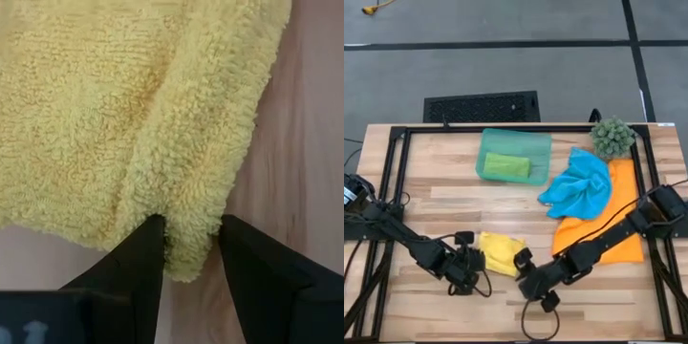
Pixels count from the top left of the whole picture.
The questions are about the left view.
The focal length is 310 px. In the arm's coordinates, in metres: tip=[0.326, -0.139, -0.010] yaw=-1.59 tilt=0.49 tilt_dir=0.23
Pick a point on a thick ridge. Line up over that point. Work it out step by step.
Thick ridge: at (208, 143)
Where the gripper would land: (190, 229)
Offset right in the picture ≈ 0.006 m
Offset up in the picture ≈ 0.029 m
Picture right, in the arm's axes = (cos(yaw), sin(yaw)) = (cos(-1.59), sin(-1.59)) = (-0.019, -1.000)
Picture up, in the arm's axes = (-sin(yaw), cos(yaw)) = (1.000, -0.019)
Move = offset right * picture right + offset up * picture up = 0.006 * (-0.019, -1.000) + 0.029 * (1.000, -0.019) = (0.029, -0.007) m
Target = tip + move = (0.326, -0.139) + (0.029, -0.007) = (0.355, -0.146) m
Length of the move = sqrt(0.029^2 + (-0.007)^2) = 0.030 m
Lined up before the move (within 0.02 m)? 0.030 >= 0.02, so no
